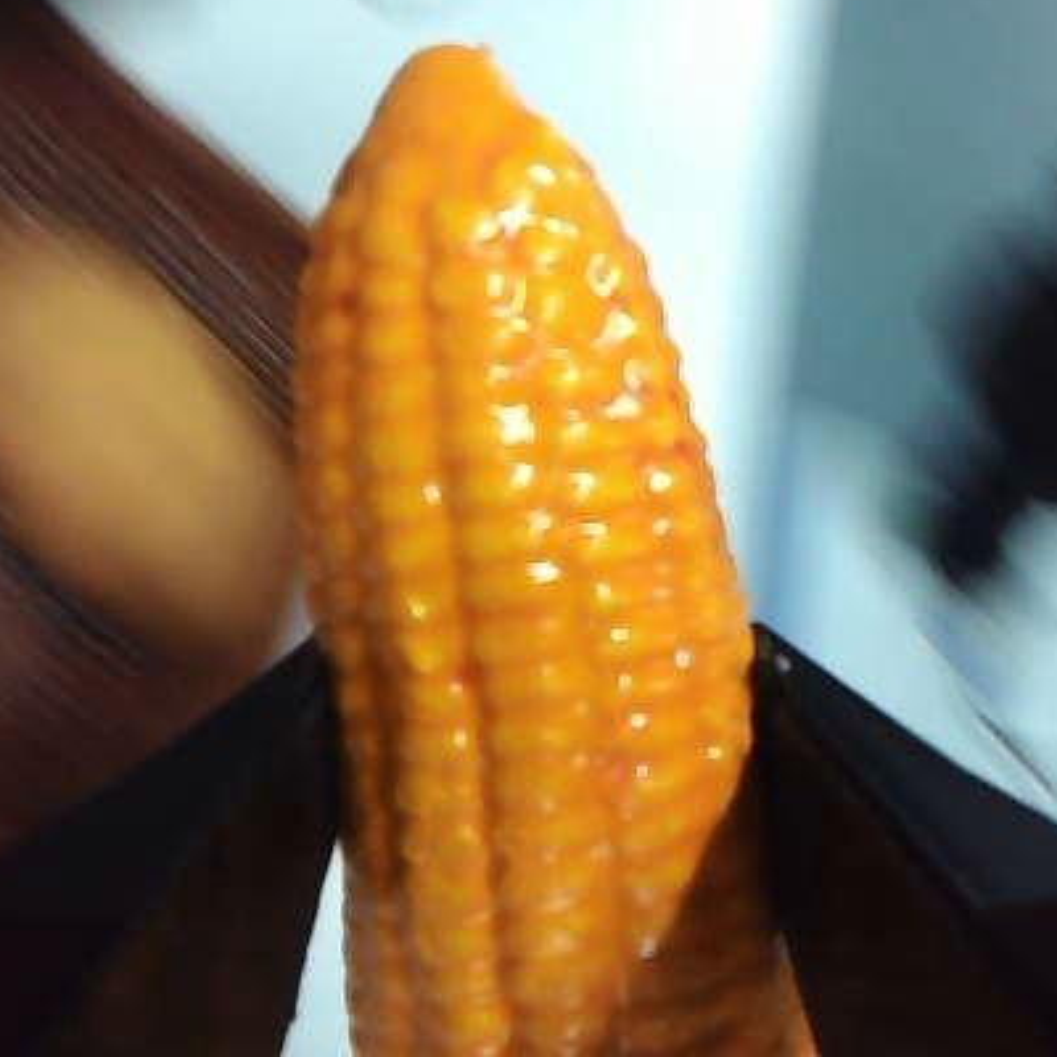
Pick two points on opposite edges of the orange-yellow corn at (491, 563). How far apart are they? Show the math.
Real size ~ 4.1 cm
Edge pixels: (306, 582), (724, 541)
Size in pixels = sqrt((724 - 306)**2 + (582 - 541)**2) = 420 px
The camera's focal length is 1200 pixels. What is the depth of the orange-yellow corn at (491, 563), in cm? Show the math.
Distance = focal length * real size / size in pixels = 1200 * 4.1 / 420 = 11.7 cm
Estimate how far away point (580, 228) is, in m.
0.115
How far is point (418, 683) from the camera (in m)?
0.109
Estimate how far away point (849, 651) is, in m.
0.500
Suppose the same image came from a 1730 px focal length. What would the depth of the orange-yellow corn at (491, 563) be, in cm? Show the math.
Distance = focal length * real size / size in pixels = 1730 * 4.1 / 420 = 16.9 cm
